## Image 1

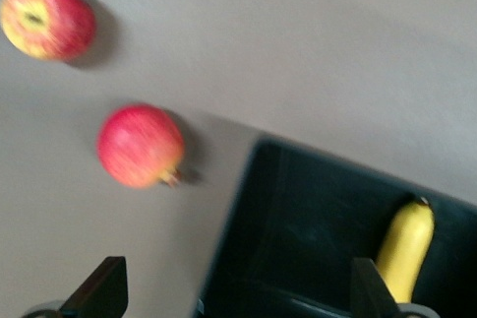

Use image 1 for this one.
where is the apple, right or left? Left.
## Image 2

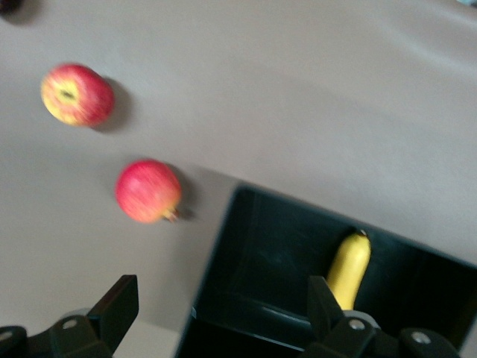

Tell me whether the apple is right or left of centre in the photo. Left.
